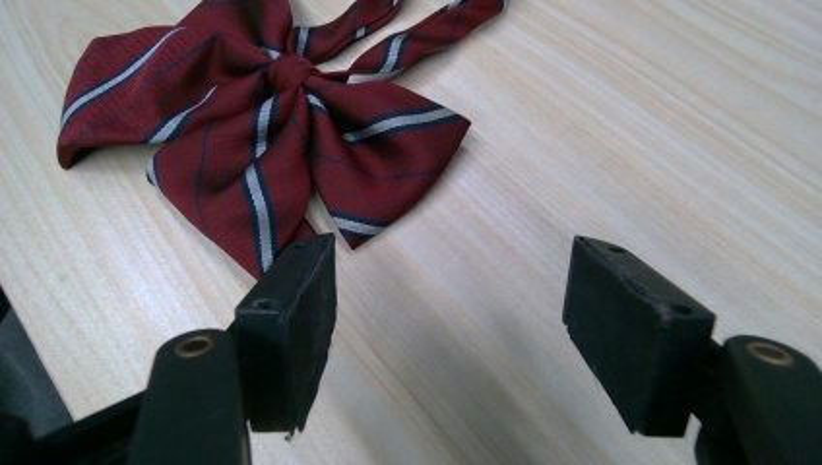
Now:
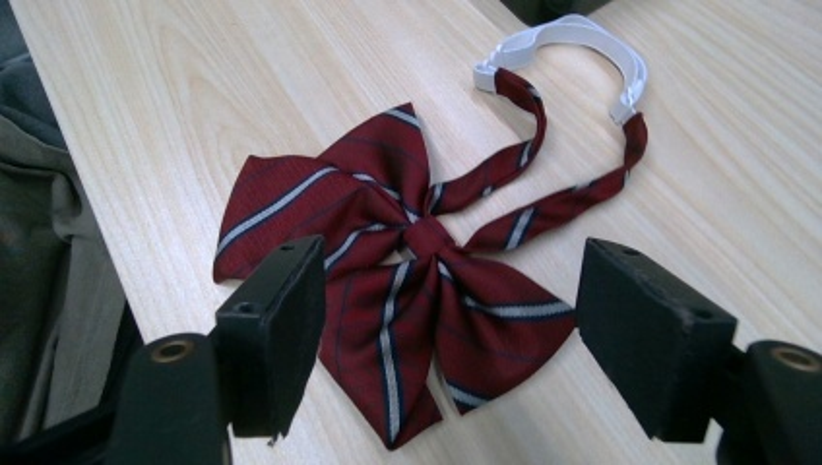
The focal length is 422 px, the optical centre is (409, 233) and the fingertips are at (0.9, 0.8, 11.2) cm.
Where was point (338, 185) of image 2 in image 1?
[192, 38]
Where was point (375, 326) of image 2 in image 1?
[238, 166]
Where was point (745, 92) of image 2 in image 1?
out of view
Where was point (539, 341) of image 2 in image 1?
[429, 151]
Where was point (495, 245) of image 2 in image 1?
[370, 71]
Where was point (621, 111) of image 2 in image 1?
out of view
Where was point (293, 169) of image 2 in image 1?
[144, 38]
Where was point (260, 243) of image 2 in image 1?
[106, 109]
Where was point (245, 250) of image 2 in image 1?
[88, 119]
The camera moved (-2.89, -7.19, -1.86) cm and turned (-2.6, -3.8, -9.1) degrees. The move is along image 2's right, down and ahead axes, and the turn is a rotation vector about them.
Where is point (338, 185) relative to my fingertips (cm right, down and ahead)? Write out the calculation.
In image 1: (192, 38)
Lens distortion: small
Without the rotation = (192, 38) rotated by (2.6, 3.8, 9.1) degrees = (256, -9)
Parallax in y = -9 - 185 = -194 px
Pixels from centre = -9 - 233 = -242 px
Depth = (focal length * move down - pixels from centre * move ahead) / parallax = (422 * (-7.19) - (-242) * (-1.86)) / (-194) = (-3034.18 - 450.12) / (-194) = -3484.3 / (-194) = 18.0 cm
Right of the camera = (x - centre x) * depth / focal length = (338 - 409) * 18.0 / 422 = -3.0 cm
Down from the camera = (y - centre y) * depth / focal length = (185 - 233) * 18.0 / 422 = -2.0 cm
From the fingertips = (right, down, depth) - fingertips = (-3.0, -2.0, 18.0) - (0.9, 0.8, 11.2) = (-3.9, -2.8, 6.8) cm
If I closed now, would that point be between the fingertips? no
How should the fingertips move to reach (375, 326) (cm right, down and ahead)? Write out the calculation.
In image 1: (238, 166)
Lens distortion: small
Without the rotation = (238, 166) rotated by (2.6, 3.8, 9.1) degrees = (282, 124)
Parallax in y = 124 - 326 = -202 px
Pixels from centre = 124 - 233 = -109 px
Depth = (focal length * move down - pixels from centre * move ahead) / parallax = (422 * (-7.19) - (-109) * (-1.86)) / (-202) = (-3034.18 - 202.74) / (-202) = -3236.92 / (-202) = 16.0 cm
Right of the camera = (x - centre x) * depth / focal length = (375 - 409) * 16.0 / 422 = -1.3 cm
Down from the camera = (y - centre y) * depth / focal length = (326 - 233) * 16.0 / 422 = 3.5 cm
From the fingertips = (right, down, depth) - fingertips = (-1.3, 3.5, 16.0) - (0.9, 0.8, 11.2) = (-2.2, 2.7, 4.8) cm
If I closed now, would that point be between the fingertips? no
